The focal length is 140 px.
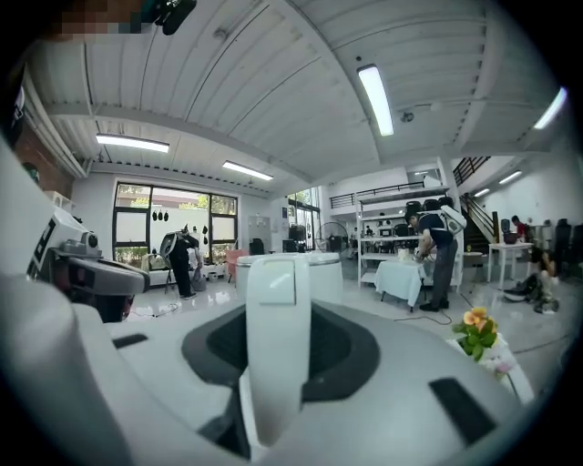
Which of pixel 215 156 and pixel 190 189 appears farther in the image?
pixel 190 189

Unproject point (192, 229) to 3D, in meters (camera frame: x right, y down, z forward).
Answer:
(-2.588, -0.075, 3.454)

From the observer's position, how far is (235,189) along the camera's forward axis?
4.015m

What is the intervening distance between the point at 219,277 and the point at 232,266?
3.083 feet

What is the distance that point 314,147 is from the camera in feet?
7.902

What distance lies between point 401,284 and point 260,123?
3.063 meters

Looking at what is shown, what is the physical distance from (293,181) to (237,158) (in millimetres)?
1936

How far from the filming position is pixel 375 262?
3.227 meters

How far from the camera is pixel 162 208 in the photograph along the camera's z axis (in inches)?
111.52

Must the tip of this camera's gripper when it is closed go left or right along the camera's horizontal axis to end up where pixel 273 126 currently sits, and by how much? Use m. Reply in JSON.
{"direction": "left", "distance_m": 0.166}

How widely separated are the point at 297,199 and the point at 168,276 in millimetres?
4941

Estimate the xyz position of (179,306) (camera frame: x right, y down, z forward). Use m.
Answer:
(-1.814, 1.281, 1.870)

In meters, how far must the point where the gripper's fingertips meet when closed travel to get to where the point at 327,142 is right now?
2.846

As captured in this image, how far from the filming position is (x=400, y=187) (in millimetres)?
5406

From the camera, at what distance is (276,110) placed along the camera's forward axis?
5.001 feet

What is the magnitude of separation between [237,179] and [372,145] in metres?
3.413

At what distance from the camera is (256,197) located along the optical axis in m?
4.615

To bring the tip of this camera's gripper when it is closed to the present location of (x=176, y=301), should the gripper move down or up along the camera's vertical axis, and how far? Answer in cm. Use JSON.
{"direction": "down", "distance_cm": 121.1}

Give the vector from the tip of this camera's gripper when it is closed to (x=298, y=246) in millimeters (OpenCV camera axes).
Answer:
(531, 483, 5193)

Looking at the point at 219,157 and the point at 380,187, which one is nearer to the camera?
the point at 219,157

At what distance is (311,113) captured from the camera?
1566 mm

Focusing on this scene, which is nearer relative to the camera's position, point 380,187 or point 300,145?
point 300,145

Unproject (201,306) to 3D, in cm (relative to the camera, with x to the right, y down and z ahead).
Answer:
(-143.8, 128.3, 200.8)

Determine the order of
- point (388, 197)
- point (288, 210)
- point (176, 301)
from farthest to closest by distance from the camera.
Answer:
point (288, 210) → point (388, 197) → point (176, 301)

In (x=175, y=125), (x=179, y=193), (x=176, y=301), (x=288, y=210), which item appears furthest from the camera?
(x=288, y=210)

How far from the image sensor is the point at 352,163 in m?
2.902

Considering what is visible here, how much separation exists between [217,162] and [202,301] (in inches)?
114.23
